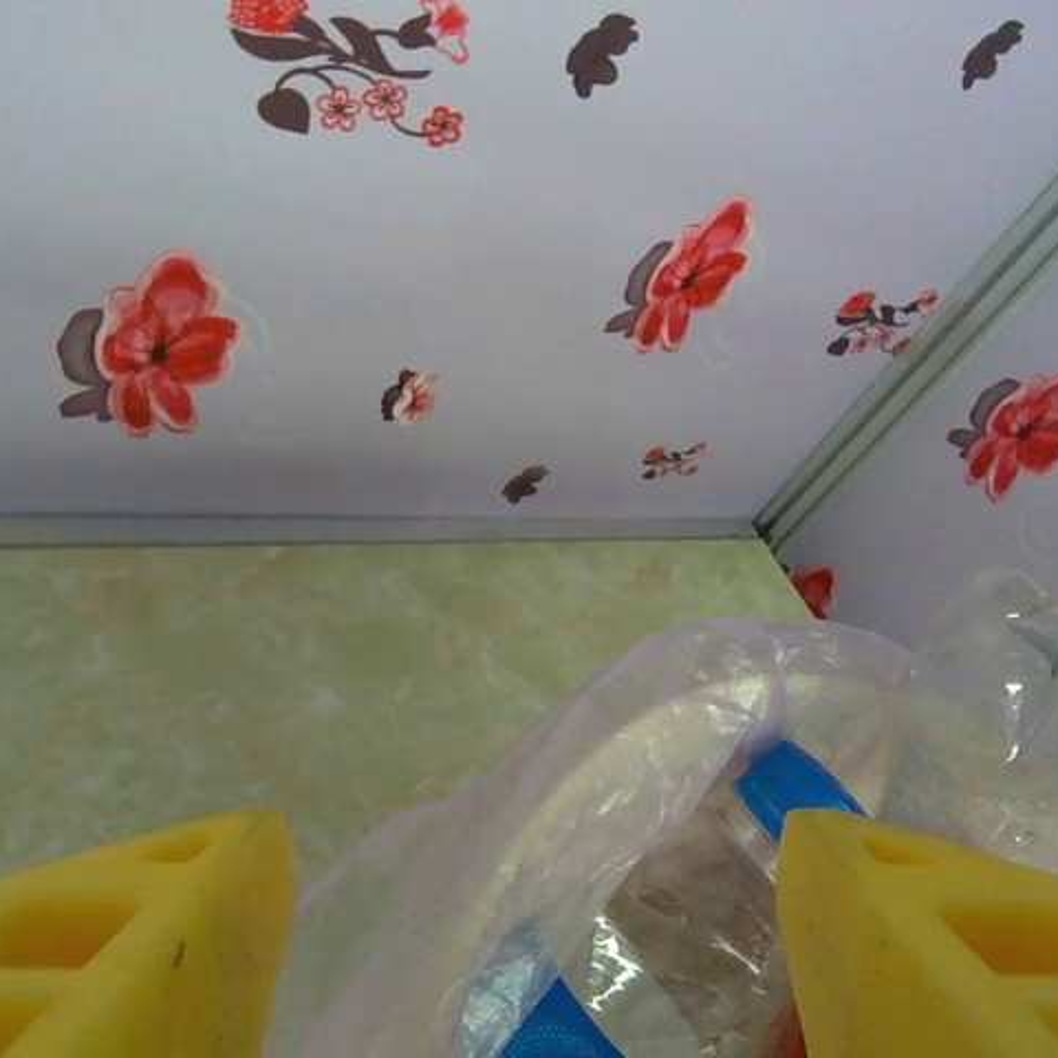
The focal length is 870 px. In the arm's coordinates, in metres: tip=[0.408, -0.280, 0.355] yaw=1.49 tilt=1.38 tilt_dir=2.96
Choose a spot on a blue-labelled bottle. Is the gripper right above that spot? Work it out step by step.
Blue-labelled bottle: pixel (787, 776)
Where the gripper would land: below the image
Gap right in the image ≈ 0.088 m
Gap up in the image ≈ 0.056 m
Image right, in the arm's axes = (cos(yaw), sin(yaw)) = (cos(1.49), sin(1.49)) = (0.081, 0.997)
Image up, in the arm's axes = (-sin(yaw), cos(yaw)) = (-0.997, 0.081)
Move = gap right × image right + gap up × image up = 0.088 × (0.081, 0.997) + 0.056 × (-0.997, 0.081) = (-0.049, 0.092) m
New position = tip + move = (0.408, -0.280) + (-0.049, 0.092) = (0.359, -0.188) m
Distance to move = √((-0.049)² + 0.092²) = 0.104 m
Lined up (within 0.02 m)? 0.104 ≥ 0.02, so no
